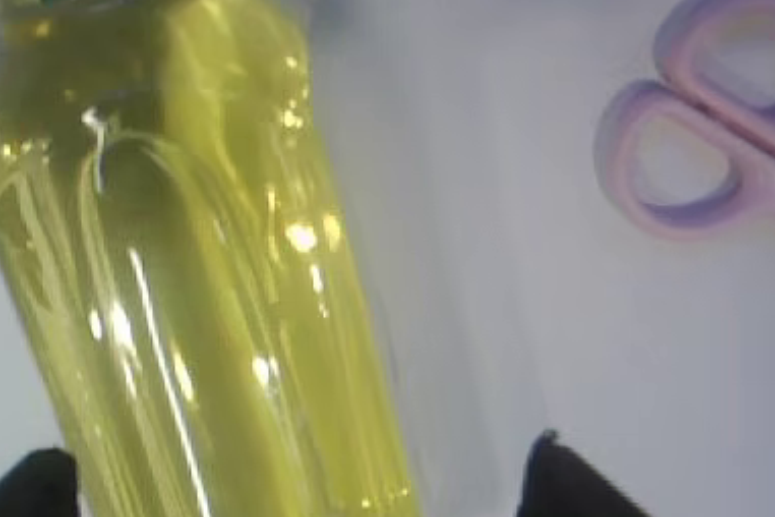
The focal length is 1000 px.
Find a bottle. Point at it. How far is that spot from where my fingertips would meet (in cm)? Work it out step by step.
Where the fingertips would meet: pixel (300, 515), depth ≈ 12.0 cm
Bottle: pixel (210, 410), depth ≈ 17.0 cm
Forward = object depth - fingertip depth = 17.0 - 12.0 = 5.0 cm
Right of the fingertips ≈ -1.4 cm
Down from the fingertips ≈ -0.5 cm
Straight-line distance = √(forward² + right² + down²) = √(5.0² + (-1.4)² + (-0.5)²) = 5.2 cm
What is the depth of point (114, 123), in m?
0.156
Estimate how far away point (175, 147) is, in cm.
15.9
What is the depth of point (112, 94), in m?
0.155
